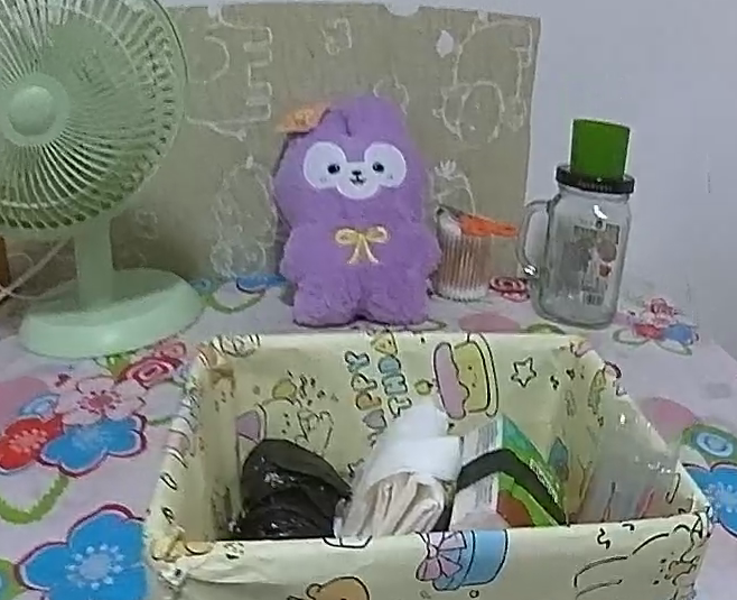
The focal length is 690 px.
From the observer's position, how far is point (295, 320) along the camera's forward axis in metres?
0.603

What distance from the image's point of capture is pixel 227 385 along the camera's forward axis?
0.329 metres

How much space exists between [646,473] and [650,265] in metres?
0.556

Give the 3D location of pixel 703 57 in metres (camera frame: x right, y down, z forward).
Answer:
(0.364, -0.285, 0.673)

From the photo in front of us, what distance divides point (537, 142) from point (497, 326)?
8.69 inches

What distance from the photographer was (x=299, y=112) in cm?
64.3

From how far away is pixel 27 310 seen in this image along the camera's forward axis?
2.072ft

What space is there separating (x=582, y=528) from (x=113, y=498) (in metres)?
0.273

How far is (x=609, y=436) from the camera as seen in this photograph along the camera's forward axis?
28.9 centimetres

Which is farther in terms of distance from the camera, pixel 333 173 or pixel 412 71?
pixel 412 71

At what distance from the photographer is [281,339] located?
1.092ft

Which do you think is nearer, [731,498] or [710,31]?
[731,498]

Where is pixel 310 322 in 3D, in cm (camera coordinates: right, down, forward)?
(-5.0, 1.9, 59.5)

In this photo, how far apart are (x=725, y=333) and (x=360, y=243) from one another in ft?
1.670

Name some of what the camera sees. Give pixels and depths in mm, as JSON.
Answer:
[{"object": "green pack", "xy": [522, 476], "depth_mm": 263}]

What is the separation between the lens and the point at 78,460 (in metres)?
0.399

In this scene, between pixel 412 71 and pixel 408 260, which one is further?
pixel 412 71

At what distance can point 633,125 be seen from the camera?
0.698 metres
